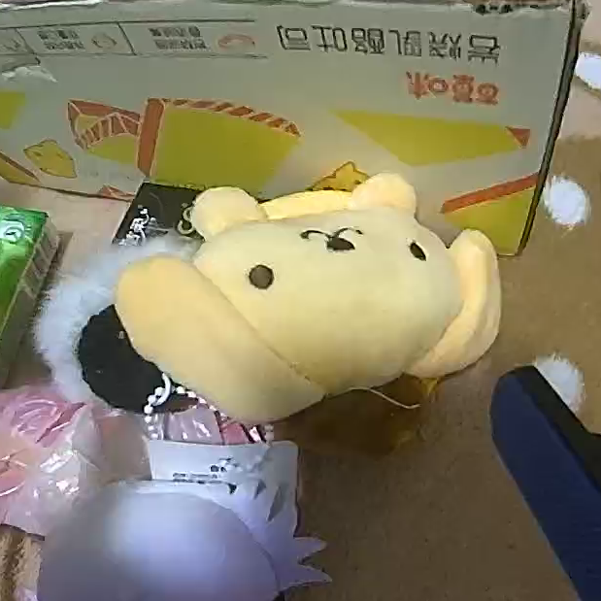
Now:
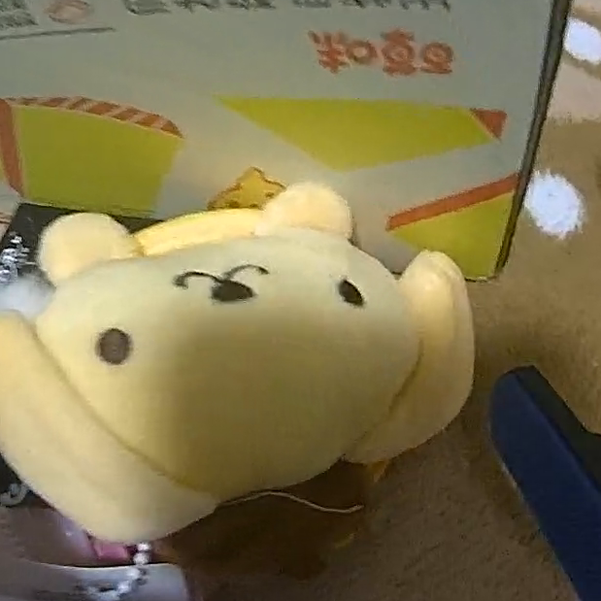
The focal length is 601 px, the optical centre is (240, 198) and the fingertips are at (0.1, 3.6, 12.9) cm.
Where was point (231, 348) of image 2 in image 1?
[340, 284]
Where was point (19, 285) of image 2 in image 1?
[156, 243]
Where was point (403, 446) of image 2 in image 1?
[448, 369]
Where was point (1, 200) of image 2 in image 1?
[126, 180]
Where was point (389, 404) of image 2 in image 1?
[440, 337]
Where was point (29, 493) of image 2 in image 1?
[173, 393]
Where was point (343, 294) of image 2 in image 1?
[413, 253]
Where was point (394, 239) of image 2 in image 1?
[446, 219]
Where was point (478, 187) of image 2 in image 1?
[508, 183]
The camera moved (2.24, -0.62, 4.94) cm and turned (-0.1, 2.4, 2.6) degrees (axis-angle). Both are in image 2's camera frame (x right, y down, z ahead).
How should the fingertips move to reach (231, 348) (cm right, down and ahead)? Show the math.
Match in image 1: (340, 284)
Lens distortion: small
Corrected for the turn = (340, 284) rotated by (0.1, -2.4, -2.6) degrees = (318, 278)
Parallax in x = 318 - 231 = 87 px
Pixels from centre = 318 - 240 = 78 px
Depth = (focal length × move right - pixels from centre × move ahead) / parallax = (601 × 2.24 - 78 × 4.94) / 87 = (1346.24 - 385.32) / 87 = 960.92 / 87 = 11.0 cm
Right of the camera = (x - centre x) × depth / focal length = (231 - 240) × 11.0 / 601 = -0.2 cm
Down from the camera = (y - centre y) × depth / focal length = (348 - 198) × 11.0 / 601 = 2.7 cm
Offset = (right, down, depth) - fingertips = (-0.2, 2.7, 11.0) - (0.1, 3.6, 12.9) = (-0.3, -0.9, -1.9) cm
If I closed now, would that point be between the fingertips? maybe
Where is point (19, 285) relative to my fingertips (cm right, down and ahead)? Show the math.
Match in image 1: (156, 243)
Lens distortion: too large to triangulate
Depth by eye ≈ 13.9 cm
Right of the camera ≈ -5.4 cm
Down from the camera ≈ 2.1 cm
Offset = (right, down, depth) - fingertips = (-5.4, 2.1, 13.9) - (0.1, 3.6, 12.9) = (-5.5, -1.5, 1.0) cm
If I closed now, would that point be between the fingertips? no
